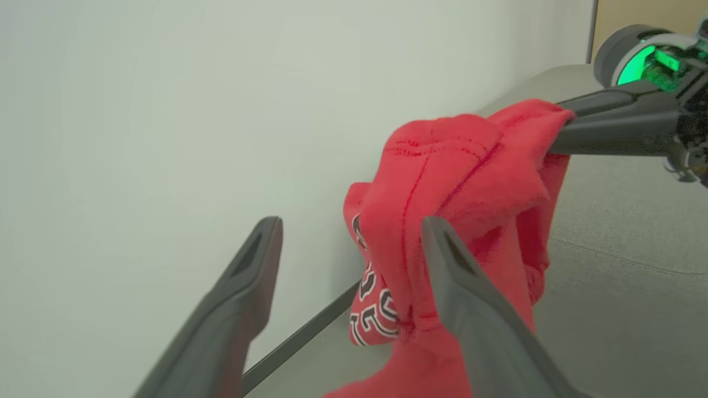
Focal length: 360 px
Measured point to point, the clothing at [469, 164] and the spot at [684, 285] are forty-one centimetres apart.
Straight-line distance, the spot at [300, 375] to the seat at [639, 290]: fifty-nine centimetres.
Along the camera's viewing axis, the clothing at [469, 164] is fourteen centimetres out.
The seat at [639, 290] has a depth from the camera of forty centimetres.
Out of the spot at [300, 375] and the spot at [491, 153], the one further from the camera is the spot at [300, 375].
